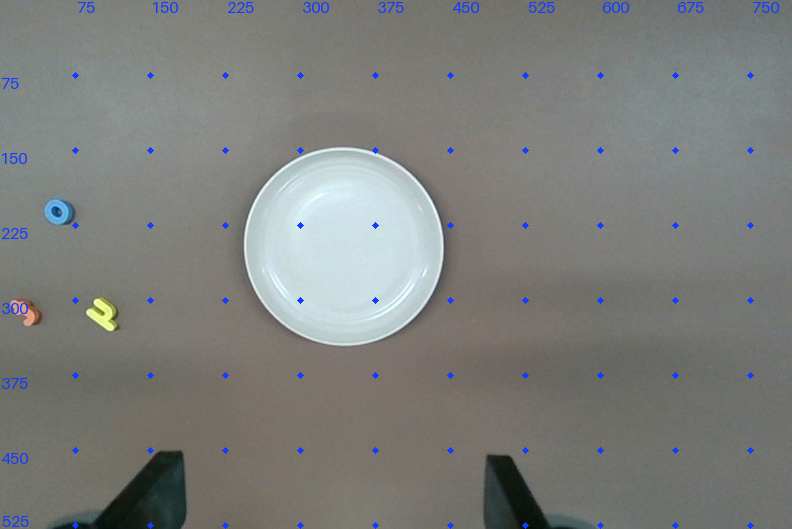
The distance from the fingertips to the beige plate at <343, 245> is 37.7 cm.
